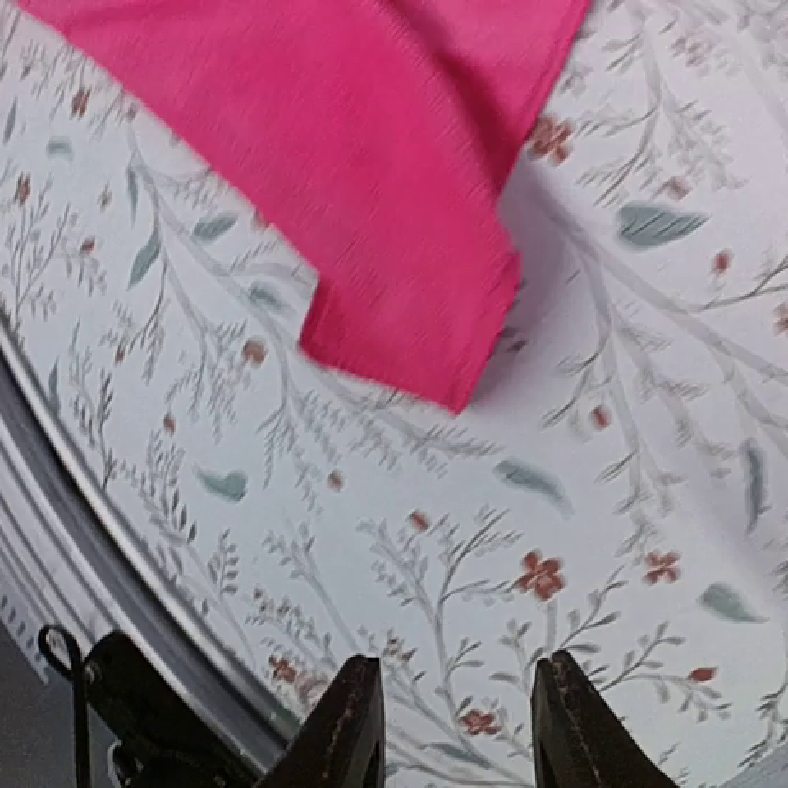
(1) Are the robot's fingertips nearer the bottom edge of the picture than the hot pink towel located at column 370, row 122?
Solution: Yes
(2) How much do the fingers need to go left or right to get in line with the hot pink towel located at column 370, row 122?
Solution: Left by 31 millimeters
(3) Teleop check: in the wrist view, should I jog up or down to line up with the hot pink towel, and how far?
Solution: Up by 96 millimeters
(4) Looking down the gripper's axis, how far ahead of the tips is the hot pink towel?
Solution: ~156 millimeters
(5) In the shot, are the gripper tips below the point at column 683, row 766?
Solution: No
